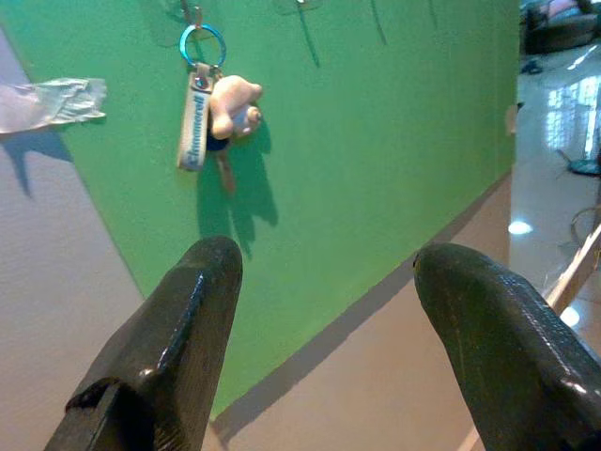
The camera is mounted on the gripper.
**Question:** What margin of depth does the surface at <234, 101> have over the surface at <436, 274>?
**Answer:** 6.2 in

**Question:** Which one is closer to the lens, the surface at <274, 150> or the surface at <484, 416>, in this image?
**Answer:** the surface at <484, 416>

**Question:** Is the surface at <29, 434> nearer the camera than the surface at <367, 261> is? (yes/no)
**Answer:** yes

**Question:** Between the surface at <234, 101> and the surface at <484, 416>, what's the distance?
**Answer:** 8.9 in

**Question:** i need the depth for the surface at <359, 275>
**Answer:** 15.9 in

